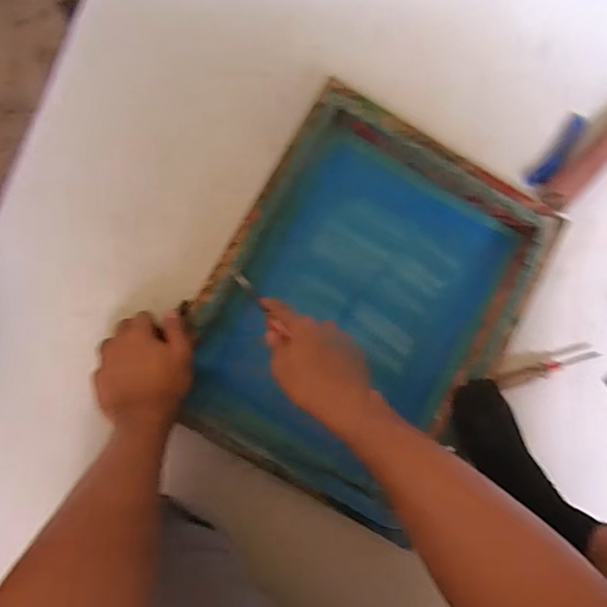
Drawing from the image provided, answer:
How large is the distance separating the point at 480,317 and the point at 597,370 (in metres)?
0.18

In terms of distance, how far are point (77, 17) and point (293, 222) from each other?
366 mm

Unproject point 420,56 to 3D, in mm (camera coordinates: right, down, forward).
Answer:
(167, -354, 654)

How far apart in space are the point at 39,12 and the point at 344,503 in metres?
0.74

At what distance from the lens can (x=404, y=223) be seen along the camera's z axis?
604 millimetres

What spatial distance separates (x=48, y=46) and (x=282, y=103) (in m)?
0.33

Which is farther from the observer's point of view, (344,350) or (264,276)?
(264,276)

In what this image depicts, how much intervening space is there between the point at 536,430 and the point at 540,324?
136mm

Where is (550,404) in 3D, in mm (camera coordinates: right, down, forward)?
(321, 130, 593)

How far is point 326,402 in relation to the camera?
16.11 inches

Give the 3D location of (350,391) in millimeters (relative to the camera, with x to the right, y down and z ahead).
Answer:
(42, 79, 406)

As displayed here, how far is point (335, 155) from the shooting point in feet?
1.91

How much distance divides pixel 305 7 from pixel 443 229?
13.88 inches

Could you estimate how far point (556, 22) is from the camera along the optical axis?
0.68m

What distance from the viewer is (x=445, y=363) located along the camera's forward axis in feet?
1.97

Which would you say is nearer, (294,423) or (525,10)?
(294,423)

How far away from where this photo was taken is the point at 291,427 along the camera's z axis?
53.6 centimetres

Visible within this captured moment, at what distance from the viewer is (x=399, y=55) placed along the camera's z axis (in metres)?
0.65

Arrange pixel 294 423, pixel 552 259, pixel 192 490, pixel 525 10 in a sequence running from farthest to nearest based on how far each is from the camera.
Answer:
pixel 525 10 → pixel 552 259 → pixel 294 423 → pixel 192 490

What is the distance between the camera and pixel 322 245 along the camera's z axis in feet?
1.94

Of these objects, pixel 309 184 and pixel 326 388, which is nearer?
pixel 326 388

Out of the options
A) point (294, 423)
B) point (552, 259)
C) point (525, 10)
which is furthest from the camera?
point (525, 10)

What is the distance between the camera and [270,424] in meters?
0.53
